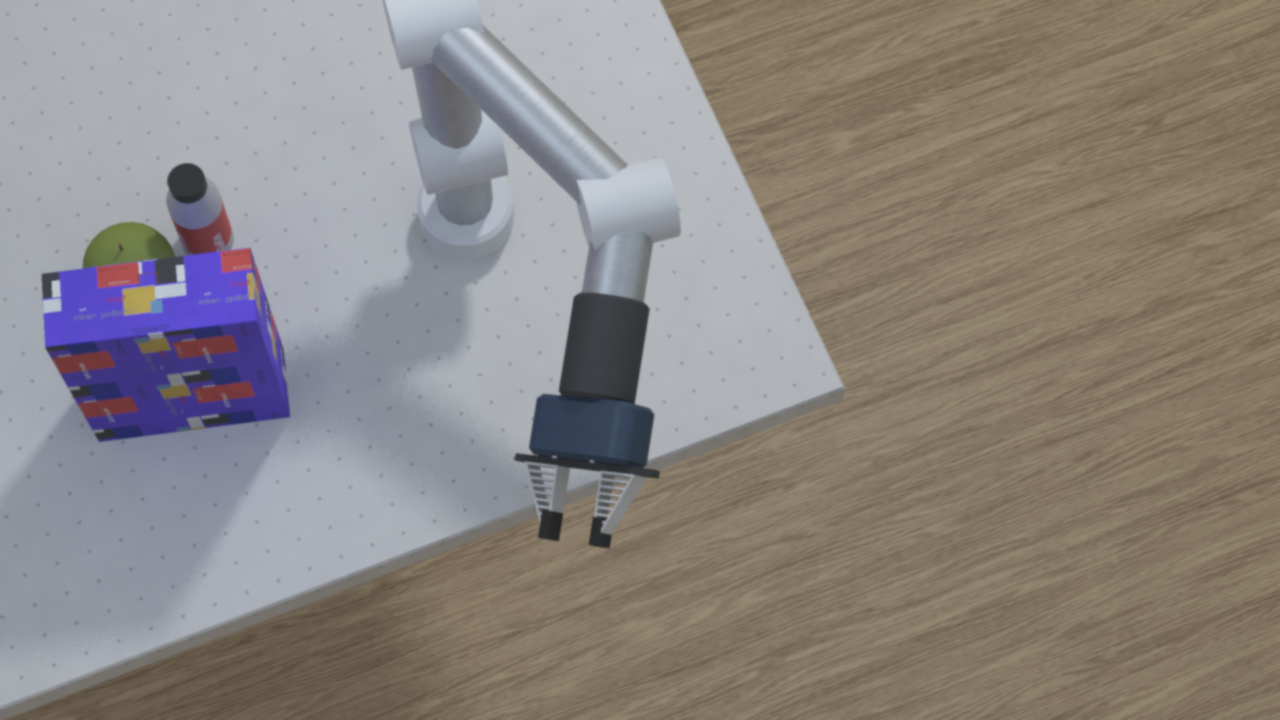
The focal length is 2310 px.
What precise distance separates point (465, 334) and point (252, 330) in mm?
245

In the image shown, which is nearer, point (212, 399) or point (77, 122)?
point (212, 399)

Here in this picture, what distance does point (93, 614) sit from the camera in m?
1.82

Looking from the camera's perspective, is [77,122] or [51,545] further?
[77,122]

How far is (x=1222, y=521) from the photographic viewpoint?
286.7 cm

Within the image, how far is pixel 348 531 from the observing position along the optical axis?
1.85m

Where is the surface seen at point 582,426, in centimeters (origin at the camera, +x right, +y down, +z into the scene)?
(-4.2, 4.9, 168.8)

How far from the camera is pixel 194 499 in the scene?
1.86 meters

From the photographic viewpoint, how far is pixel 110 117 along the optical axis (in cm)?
199.0

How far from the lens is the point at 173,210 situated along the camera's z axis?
1.86 meters

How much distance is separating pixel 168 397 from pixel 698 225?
1.531 feet

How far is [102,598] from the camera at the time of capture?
1.82 metres

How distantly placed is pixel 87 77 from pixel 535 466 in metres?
0.58

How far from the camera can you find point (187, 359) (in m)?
1.75

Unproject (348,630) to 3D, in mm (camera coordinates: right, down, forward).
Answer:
(-352, 327, 2797)

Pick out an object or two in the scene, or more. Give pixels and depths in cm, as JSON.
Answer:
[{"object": "bottle", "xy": [197, 211], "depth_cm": 185.9}]

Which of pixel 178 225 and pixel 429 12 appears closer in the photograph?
pixel 429 12

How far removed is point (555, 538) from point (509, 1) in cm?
55.7
